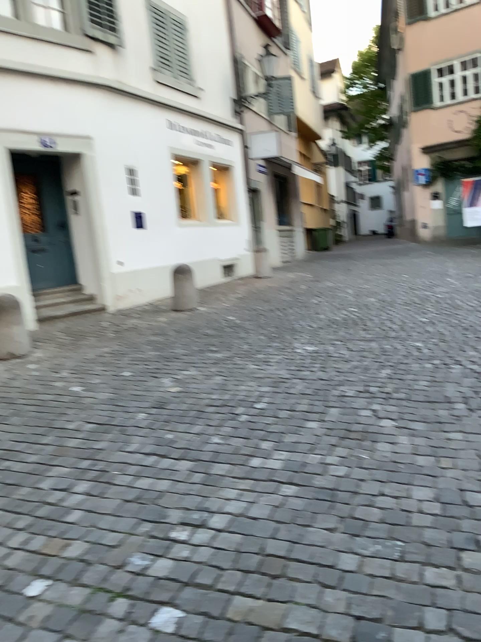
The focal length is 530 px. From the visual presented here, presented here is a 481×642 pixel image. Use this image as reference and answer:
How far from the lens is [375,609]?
5.70 feet

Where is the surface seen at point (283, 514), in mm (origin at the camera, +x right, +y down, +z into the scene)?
(191, 874, 2332)

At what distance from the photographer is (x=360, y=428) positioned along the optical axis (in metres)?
3.15

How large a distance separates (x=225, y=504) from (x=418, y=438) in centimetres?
119

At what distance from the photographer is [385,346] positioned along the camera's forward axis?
4.80m

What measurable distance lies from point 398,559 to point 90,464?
1726 mm

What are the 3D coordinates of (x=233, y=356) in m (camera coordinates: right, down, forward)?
(-0.06, 0.39, 4.97)

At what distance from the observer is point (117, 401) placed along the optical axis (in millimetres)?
3967

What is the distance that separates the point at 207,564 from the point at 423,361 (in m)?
2.85

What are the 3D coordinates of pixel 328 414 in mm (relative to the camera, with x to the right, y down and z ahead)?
(571, 642, 3430)

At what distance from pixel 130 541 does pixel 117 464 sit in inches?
29.4

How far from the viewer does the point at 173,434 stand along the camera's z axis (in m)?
3.30

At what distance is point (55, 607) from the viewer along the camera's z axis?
187cm

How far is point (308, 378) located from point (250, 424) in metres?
0.91

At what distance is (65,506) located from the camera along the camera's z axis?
8.35ft

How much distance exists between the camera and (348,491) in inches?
96.9

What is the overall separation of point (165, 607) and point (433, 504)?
121 cm

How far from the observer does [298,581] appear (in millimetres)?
1903
